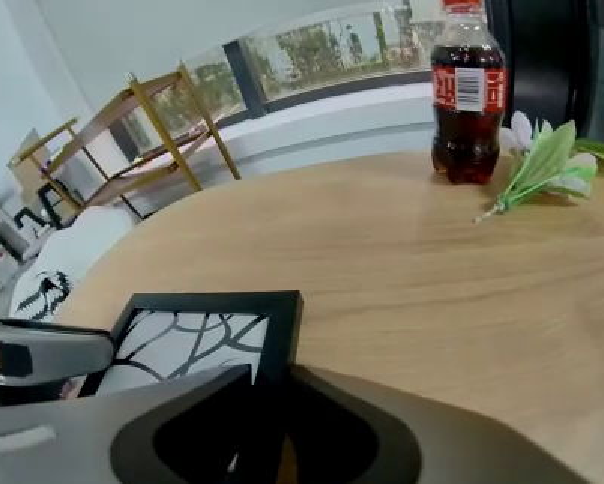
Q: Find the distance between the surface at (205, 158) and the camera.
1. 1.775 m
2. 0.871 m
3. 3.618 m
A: 2
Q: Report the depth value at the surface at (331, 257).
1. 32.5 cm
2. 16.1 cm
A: 2
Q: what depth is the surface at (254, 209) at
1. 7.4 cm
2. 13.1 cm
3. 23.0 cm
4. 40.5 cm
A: 3
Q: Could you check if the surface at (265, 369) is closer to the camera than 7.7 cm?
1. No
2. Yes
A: 1
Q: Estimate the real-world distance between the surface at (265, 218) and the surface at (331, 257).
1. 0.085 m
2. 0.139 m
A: 1
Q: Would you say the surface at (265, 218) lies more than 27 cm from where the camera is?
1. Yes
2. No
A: 2
